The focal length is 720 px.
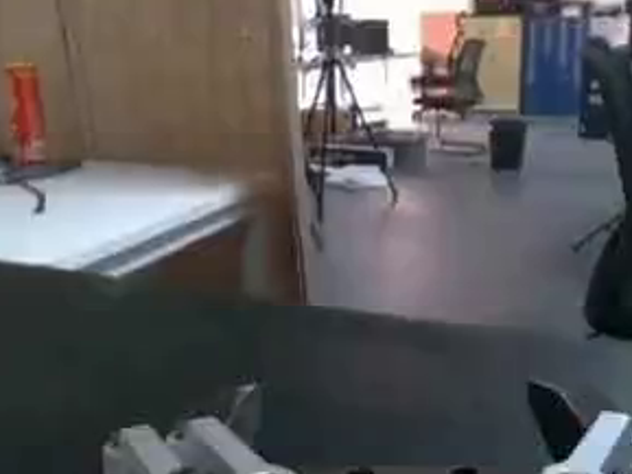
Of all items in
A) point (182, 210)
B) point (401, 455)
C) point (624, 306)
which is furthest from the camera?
point (624, 306)

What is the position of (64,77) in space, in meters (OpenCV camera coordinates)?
(-0.600, -0.382, 1.745)

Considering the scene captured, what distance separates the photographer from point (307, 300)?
1.34m

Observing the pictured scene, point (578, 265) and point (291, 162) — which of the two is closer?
point (291, 162)

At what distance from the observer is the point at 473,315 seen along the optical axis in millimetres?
2902

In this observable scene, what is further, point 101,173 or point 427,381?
point 101,173

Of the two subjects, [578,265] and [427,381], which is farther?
[578,265]

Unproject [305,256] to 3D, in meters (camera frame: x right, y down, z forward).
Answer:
(-0.018, 0.036, 1.311)

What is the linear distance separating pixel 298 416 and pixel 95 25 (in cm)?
140.8

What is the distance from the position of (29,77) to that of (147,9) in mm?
332

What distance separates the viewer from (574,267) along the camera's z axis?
3.36 meters

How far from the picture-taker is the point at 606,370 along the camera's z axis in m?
0.54

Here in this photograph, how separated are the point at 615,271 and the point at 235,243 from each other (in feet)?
2.92

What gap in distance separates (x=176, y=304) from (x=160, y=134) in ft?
3.30

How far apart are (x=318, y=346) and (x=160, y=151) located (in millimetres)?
1158

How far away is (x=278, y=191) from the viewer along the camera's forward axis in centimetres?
135.2

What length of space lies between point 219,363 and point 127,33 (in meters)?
1.24

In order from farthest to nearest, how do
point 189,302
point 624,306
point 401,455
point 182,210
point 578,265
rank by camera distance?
point 578,265
point 624,306
point 182,210
point 189,302
point 401,455

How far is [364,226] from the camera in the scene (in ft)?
13.83

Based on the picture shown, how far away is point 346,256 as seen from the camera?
145.28 inches

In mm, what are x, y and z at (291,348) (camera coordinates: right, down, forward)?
(-20, 95, 617)

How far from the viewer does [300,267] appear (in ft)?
4.34

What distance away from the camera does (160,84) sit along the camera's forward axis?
1.64m
